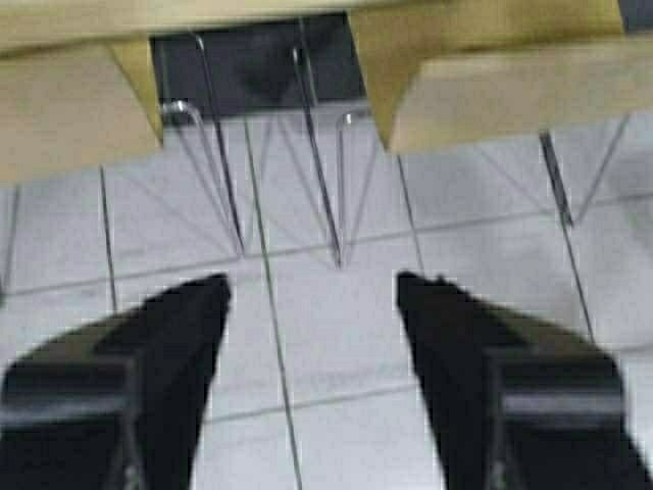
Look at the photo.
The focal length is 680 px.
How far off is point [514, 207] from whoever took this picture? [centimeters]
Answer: 125.5 cm
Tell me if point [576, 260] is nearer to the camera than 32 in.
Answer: nope
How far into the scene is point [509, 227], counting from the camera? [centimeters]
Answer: 124.9 cm
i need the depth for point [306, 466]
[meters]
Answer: 1.167 m
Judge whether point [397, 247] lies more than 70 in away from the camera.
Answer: nope
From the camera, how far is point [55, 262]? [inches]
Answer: 48.2 in
